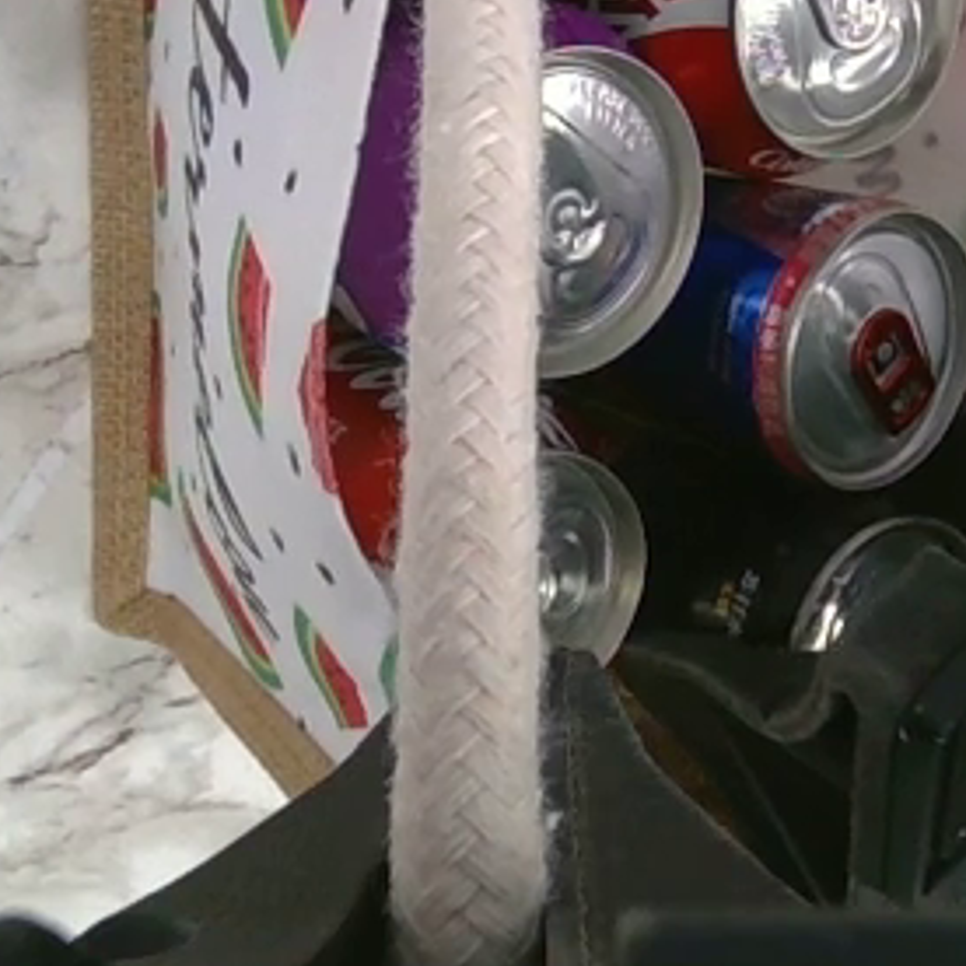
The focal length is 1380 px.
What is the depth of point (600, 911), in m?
0.08
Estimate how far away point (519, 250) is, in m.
0.09
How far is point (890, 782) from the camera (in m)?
0.17
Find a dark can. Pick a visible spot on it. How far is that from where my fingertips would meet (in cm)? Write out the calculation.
Where the fingertips would meet: pixel (510, 676), depth ≈ 14.9 cm
Dark can: pixel (817, 337), depth ≈ 23.8 cm
Forward = object depth − fingertip depth = 23.8 − 14.9 = 8.9 cm
Right of the fingertips ≈ 4.9 cm
Down from the fingertips ≈ -4.7 cm
Distance = √(forward² + right² + down²) = √(8.9² + 4.9² + (-4.7)²) = 11.2 cm
